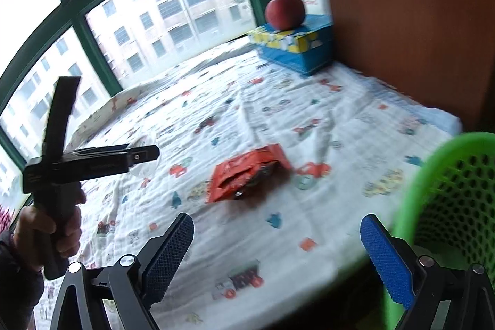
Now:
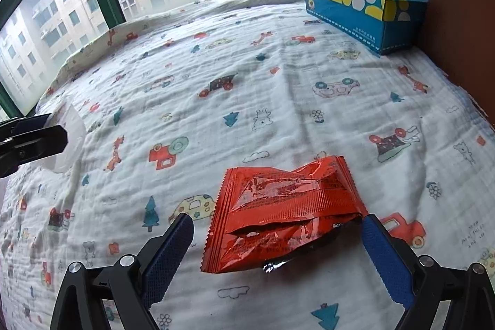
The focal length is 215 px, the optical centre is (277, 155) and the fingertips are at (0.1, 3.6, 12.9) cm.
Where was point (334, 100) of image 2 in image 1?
[274, 115]
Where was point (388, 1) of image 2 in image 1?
[300, 38]
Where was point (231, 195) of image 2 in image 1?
[218, 174]
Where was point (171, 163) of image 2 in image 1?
[184, 172]
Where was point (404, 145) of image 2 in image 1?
[315, 127]
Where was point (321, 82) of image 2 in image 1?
[266, 107]
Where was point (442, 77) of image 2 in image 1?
[353, 75]
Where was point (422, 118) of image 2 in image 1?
[332, 108]
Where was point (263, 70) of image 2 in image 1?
[231, 109]
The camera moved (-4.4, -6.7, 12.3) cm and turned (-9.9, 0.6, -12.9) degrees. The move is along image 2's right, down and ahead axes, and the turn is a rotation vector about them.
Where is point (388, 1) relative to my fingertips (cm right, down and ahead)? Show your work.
In image 1: (300, 38)
Lens distortion: too large to triangulate
Depth ≈ 18.1 cm
Right of the camera ≈ 13.4 cm
Down from the camera ≈ -18.6 cm
Offset = (right, down, depth) - fingertips = (13.4, -18.6, 18.1) - (0.1, 3.6, 12.9) = (13.3, -22.2, 5.2) cm
Is that point where the fingertips would close? no
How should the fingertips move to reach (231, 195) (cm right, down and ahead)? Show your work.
In image 1: (218, 174)
Lens distortion: small
Without the rotation = (218, 174) rotated by (9.9, -0.6, 12.9) degrees = (217, 123)
Shift in y = 123 - 195 = -72 px
Pixels from centre = 123 - 155 = -32 px
Depth = (focal length · move down - pixels from centre · move ahead) / shift = (215 · (-6.7) - (-32) · 12.3) / (-72) = (-1440.5 - (-393.6)) / (-72) = -1046.9 / (-72) = 14.5 cm
Right of the camera = (x - centre x) · depth / focal length = (231 - 277) · 14.5 / 215 = -3.1 cm
Down from the camera = (y - centre y) · depth / focal length = (195 - 155) · 14.5 / 215 = 2.7 cm
Offset = (right, down, depth) - fingertips = (-3.1, 2.7, 14.5) - (0.1, 3.6, 12.9) = (-3.2, -0.9, 1.6) cm
Is that point where the fingertips would close? no
